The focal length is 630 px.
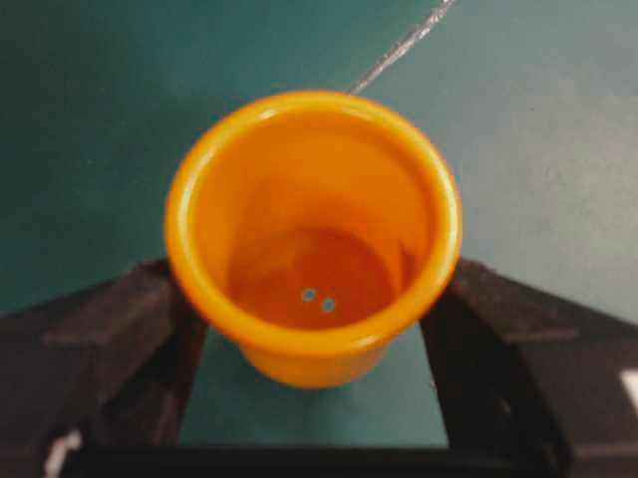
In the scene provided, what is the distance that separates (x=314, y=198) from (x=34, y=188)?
0.328 ft

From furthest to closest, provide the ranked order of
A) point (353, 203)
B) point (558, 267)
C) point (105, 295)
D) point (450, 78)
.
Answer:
point (450, 78)
point (558, 267)
point (353, 203)
point (105, 295)

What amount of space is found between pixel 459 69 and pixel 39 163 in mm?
146

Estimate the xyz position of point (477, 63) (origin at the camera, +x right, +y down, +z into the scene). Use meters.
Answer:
(0.061, -0.061, 0.226)

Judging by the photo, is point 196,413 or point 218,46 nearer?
point 196,413

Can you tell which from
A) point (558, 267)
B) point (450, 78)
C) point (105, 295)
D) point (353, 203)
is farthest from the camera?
point (450, 78)

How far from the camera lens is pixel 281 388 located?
16.5cm

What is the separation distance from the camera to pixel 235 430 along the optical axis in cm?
16.0

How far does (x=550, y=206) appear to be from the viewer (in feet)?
0.639

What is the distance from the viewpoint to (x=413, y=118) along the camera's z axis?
21.3 cm

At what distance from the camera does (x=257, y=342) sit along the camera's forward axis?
101 mm

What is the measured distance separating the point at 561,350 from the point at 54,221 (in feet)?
0.510

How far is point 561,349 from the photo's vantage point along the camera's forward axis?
8.2cm

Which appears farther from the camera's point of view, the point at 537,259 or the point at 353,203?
the point at 537,259

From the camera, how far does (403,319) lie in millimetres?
103

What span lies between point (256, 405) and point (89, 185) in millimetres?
88

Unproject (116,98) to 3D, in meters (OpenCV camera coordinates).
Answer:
(-0.065, -0.047, 0.217)

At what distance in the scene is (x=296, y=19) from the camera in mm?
236

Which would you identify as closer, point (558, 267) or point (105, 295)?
point (105, 295)

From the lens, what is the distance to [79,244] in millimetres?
186

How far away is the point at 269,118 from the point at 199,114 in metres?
0.097

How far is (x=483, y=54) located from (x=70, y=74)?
14.8 cm

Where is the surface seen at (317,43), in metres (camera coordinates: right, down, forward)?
(0.004, -0.070, 0.230)
